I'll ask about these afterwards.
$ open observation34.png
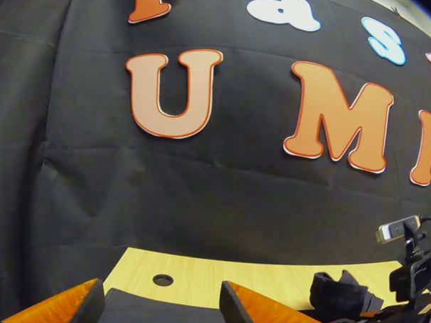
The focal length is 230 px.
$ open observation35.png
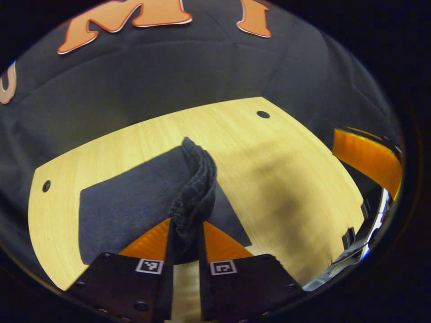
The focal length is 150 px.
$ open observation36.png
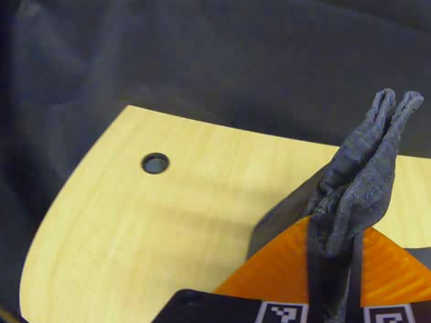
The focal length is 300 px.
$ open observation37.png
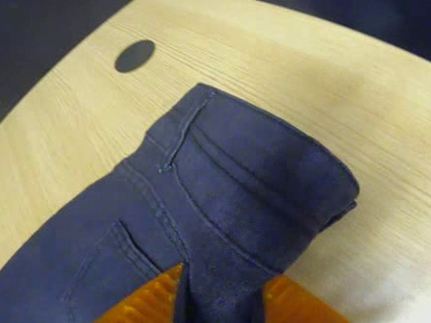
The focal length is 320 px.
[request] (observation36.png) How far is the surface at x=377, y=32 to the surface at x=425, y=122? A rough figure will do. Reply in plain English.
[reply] About 26 cm apart.
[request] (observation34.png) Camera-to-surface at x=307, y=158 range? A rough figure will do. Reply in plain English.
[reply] That's 64 cm.
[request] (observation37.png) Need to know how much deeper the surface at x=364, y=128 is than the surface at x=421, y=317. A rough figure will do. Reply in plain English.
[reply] 7 cm farther.
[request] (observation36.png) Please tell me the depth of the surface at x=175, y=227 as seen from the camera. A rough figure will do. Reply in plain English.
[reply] It's about 50 cm away.
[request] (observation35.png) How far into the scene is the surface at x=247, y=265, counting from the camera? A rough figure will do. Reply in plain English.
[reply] Approximately 7 cm.
